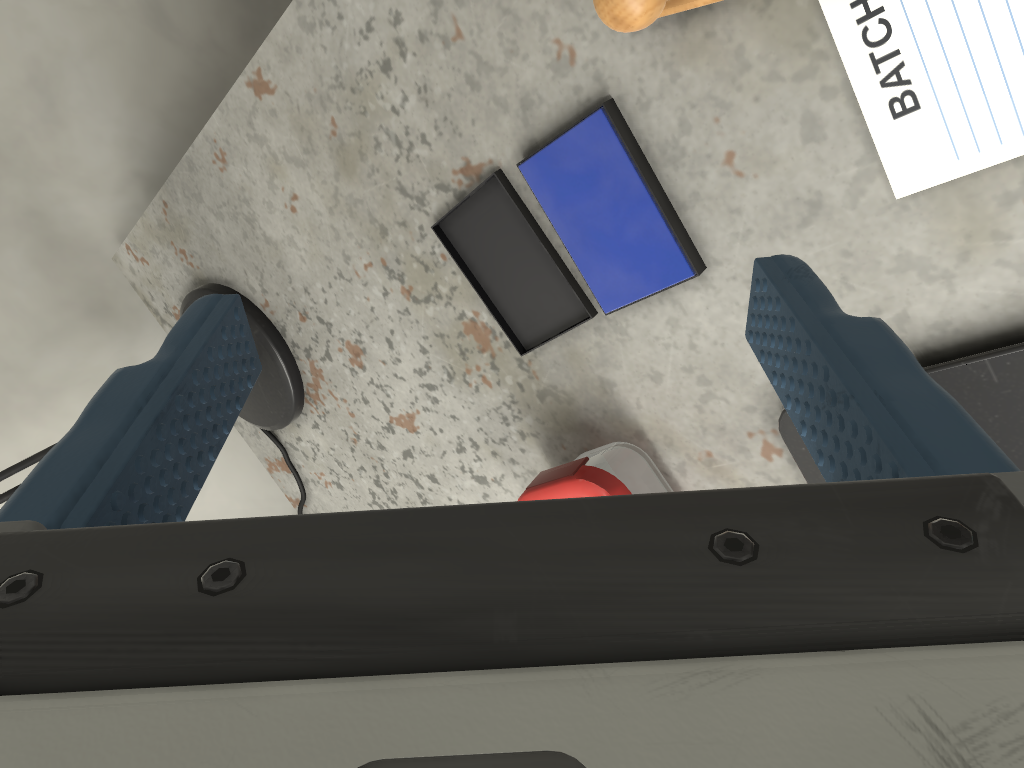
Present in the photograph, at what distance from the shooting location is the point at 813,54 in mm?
341

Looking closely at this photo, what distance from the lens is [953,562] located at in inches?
2.65

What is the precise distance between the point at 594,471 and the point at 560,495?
3.1 centimetres

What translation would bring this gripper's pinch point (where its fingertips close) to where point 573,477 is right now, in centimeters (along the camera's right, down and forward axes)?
(4.4, 7.7, 31.9)

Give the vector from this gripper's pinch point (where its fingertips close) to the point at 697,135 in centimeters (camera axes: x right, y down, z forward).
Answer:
(10.2, -11.8, 22.7)

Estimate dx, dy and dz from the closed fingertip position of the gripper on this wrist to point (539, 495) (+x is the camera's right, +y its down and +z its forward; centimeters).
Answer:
(2.2, 9.3, 34.4)

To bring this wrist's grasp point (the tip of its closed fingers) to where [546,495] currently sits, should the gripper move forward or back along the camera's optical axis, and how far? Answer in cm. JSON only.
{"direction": "forward", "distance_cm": 34.0}

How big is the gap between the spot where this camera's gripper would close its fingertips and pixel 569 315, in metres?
0.342

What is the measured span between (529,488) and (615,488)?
2.75 inches

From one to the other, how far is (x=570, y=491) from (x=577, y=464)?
0.066 ft

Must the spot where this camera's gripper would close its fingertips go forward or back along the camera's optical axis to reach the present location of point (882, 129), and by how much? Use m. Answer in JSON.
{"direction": "forward", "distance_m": 0.176}

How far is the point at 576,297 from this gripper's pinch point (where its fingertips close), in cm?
33.2

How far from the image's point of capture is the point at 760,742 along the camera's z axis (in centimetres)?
5.4

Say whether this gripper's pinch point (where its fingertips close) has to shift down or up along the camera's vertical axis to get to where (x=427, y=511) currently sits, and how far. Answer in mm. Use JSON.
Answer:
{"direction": "down", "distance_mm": 29}

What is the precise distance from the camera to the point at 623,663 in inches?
2.45

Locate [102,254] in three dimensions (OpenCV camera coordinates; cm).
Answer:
(-49.0, -15.5, 87.3)

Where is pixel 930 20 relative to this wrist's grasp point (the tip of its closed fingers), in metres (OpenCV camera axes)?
(0.180, -0.138, 0.145)

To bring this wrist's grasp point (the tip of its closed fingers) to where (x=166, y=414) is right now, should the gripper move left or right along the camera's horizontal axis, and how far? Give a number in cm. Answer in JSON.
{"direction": "left", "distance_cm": 5.6}

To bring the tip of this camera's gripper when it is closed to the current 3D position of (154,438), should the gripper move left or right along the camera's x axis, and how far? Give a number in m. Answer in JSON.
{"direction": "left", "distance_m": 0.056}

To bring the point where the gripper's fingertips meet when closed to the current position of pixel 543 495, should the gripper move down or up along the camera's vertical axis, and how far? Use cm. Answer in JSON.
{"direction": "down", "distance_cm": 9.3}
